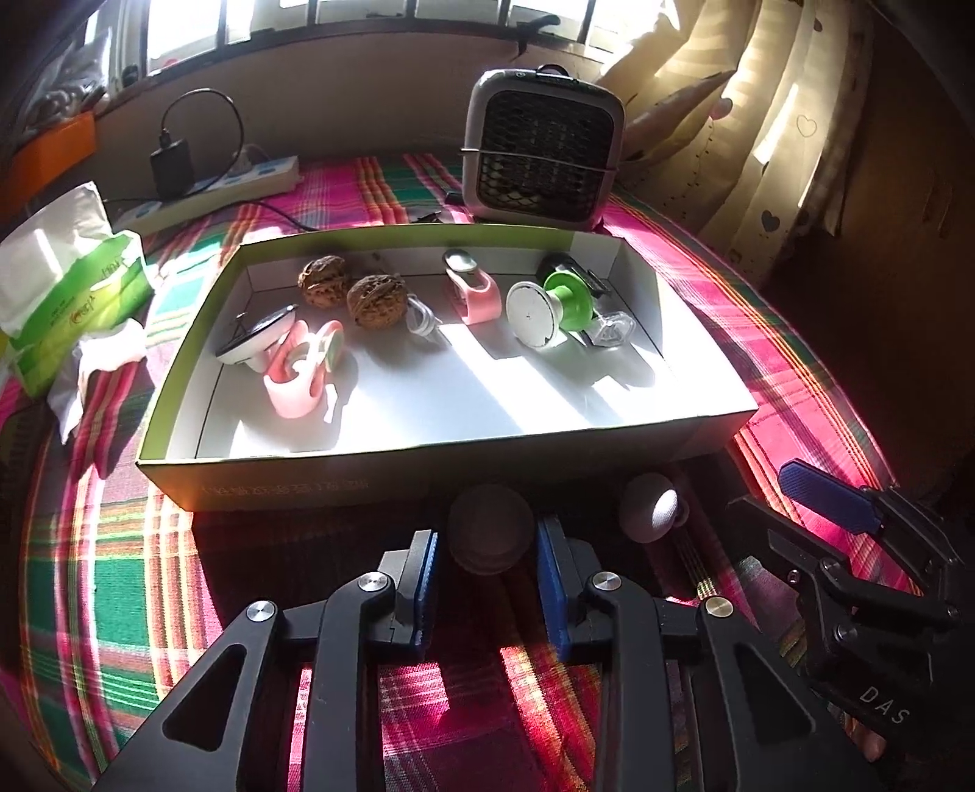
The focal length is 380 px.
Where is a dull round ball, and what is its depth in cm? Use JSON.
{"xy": [490, 525], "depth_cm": 10.8}
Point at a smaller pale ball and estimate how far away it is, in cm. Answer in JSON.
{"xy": [649, 516], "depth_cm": 11.6}
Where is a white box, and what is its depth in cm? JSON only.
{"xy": [425, 480], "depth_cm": 11.6}
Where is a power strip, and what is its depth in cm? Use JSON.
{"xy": [225, 186], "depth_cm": 26.5}
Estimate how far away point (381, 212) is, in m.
0.268
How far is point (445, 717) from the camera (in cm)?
8.6
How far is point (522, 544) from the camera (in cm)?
10.8
